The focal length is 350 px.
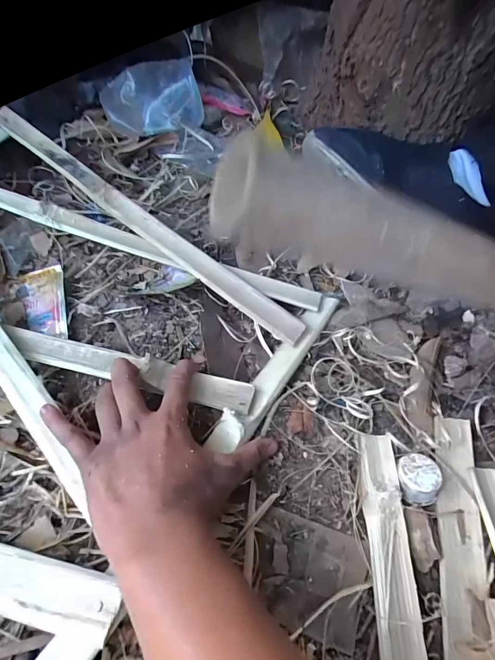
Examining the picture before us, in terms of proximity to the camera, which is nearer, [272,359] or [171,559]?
[171,559]

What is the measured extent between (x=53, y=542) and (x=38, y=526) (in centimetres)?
1.8

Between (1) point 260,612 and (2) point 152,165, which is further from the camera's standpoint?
(2) point 152,165

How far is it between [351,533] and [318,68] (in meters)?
0.607

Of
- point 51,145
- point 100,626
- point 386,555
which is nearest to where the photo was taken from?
point 100,626

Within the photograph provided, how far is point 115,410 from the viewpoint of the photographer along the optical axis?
0.273 metres

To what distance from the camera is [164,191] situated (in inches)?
20.02

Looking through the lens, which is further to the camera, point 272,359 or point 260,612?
point 272,359

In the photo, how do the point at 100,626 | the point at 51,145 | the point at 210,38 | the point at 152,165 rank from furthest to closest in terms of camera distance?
the point at 210,38, the point at 152,165, the point at 51,145, the point at 100,626

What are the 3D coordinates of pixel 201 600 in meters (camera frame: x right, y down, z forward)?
(-0.021, 0.126, 0.165)

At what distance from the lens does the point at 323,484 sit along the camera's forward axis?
292 millimetres

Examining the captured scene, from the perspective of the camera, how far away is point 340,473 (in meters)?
0.298

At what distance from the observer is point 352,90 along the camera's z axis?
1.487 feet

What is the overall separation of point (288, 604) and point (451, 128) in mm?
501

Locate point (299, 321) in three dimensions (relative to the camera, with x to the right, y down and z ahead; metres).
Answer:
(0.054, -0.009, 0.366)

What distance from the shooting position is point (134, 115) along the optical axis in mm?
546

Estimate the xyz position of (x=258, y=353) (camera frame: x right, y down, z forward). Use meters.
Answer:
(0.012, 0.025, 0.367)

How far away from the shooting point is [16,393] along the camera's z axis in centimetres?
29.4

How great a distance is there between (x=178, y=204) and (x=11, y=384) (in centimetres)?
31.3

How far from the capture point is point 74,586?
0.220 meters

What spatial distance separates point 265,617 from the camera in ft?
0.536

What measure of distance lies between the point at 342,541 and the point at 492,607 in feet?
0.300

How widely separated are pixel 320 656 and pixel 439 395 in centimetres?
23.4
